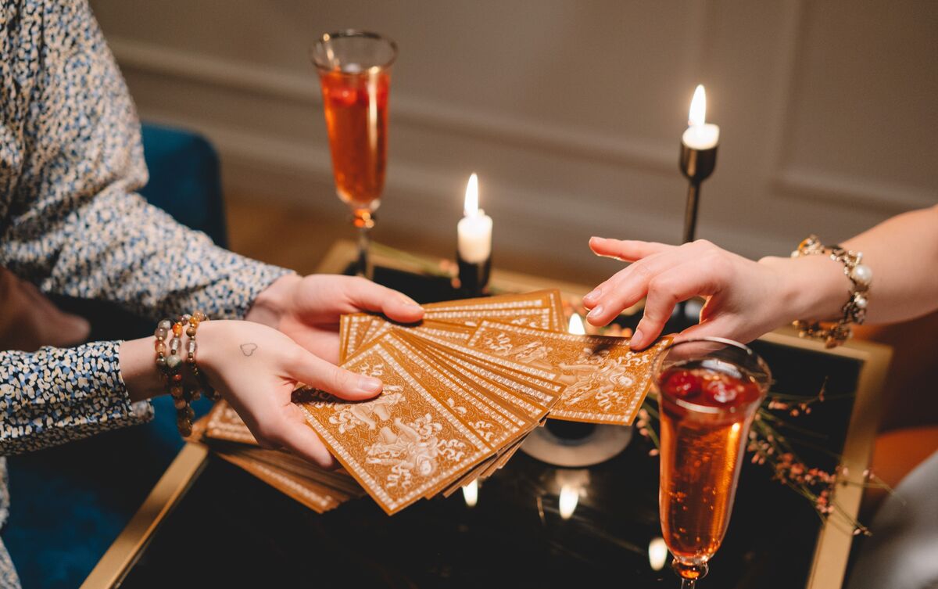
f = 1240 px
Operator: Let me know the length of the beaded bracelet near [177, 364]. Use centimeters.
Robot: 7.5 cm
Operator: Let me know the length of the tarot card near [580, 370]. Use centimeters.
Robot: 11.3 cm
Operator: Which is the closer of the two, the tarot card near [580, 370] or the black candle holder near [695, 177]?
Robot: the tarot card
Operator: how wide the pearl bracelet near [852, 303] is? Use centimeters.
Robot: 6.9 cm
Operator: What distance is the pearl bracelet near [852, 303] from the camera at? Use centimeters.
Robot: 85.9 cm
